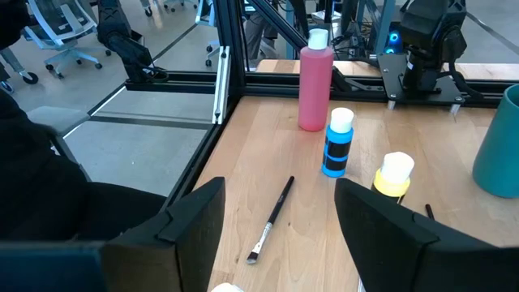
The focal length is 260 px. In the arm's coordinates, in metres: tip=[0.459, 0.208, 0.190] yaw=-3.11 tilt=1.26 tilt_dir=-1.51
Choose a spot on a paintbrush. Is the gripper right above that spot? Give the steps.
Paintbrush: pixel (272, 219)
Going straight down, the gripper lands: below the picture
Gap right in the picture: about -0.014 m
Gap up in the picture: about 0.122 m
Picture right, in the arm's axes = (cos(yaw), sin(yaw)) = (cos(-3.11), sin(-3.11)) = (-1.000, -0.032)
Picture up, in the arm's axes = (-sin(yaw), cos(yaw)) = (0.032, -1.000)
Move = gap right * picture right + gap up * picture up = -0.014 * (-1.000, -0.032) + 0.122 * (0.032, -1.000) = (0.018, -0.122) m
Goal = tip + move = (0.459, 0.208) + (0.018, -0.122) = (0.477, 0.086) m
Distance to move = sqrt(0.018^2 + (-0.122)^2) = 0.123 m
Lined up (within 0.02 m)? 0.123 >= 0.02, so no
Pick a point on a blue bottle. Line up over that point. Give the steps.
Blue bottle: pixel (338, 144)
Going straight down, the gripper lands: below the picture
Gap right in the picture: about 0.078 m
Gap up in the picture: about 0.190 m
Picture right, in the arm's axes = (cos(yaw), sin(yaw)) = (cos(-3.11), sin(-3.11)) = (-1.000, -0.032)
Picture up, in the arm's axes = (-sin(yaw), cos(yaw)) = (0.032, -1.000)
Move = gap right * picture right + gap up * picture up = 0.078 * (-1.000, -0.032) + 0.190 * (0.032, -1.000) = (-0.072, -0.192) m
Goal = tip + move = (0.459, 0.208) + (-0.072, -0.192) = (0.387, 0.016) m
Distance to move = sqrt((-0.072)^2 + (-0.192)^2) = 0.205 m
Lined up before moving (within 0.02 m)? 0.205 >= 0.02, so no
